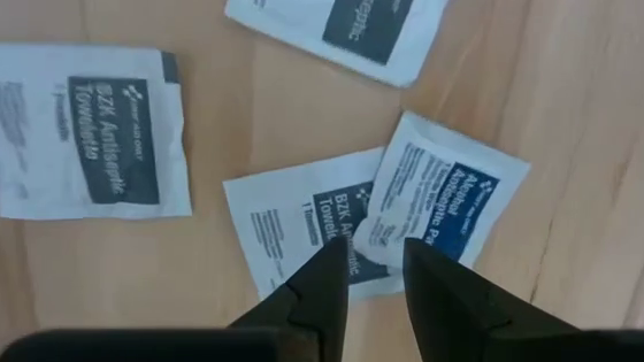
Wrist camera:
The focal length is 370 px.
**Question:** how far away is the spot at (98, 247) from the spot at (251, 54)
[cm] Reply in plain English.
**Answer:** Going straight from the spot at (251, 54) to the spot at (98, 247) covers 7.6 cm.

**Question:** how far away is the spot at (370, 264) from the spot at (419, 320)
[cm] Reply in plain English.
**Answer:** Going straight from the spot at (419, 320) to the spot at (370, 264) covers 4.0 cm.

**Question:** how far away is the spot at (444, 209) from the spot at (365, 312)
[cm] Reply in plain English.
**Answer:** Going straight from the spot at (365, 312) to the spot at (444, 209) covers 4.7 cm.

